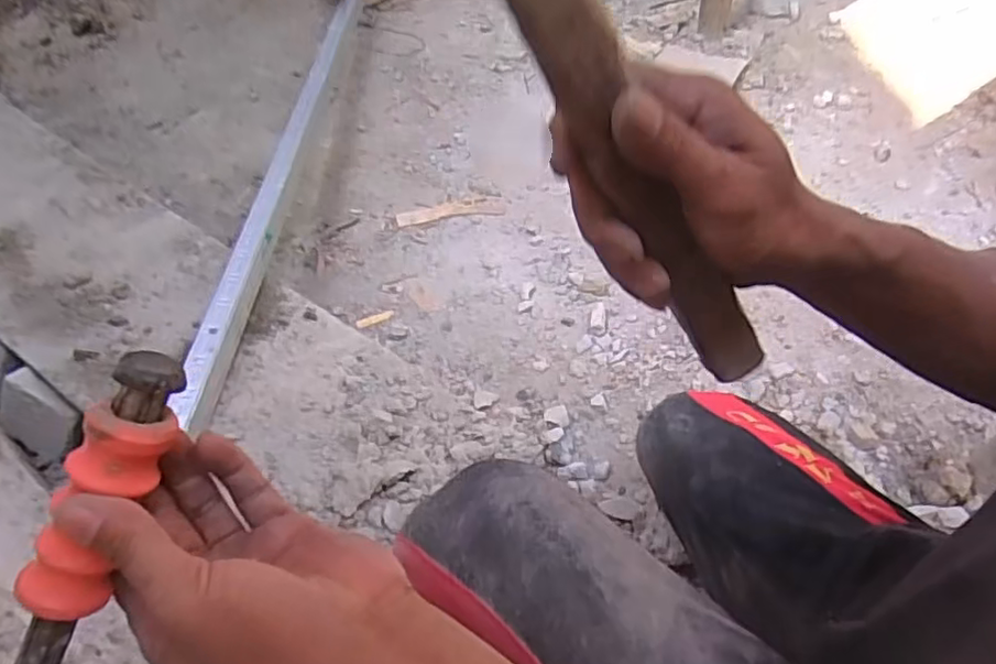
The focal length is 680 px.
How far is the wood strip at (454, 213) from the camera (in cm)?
121.3
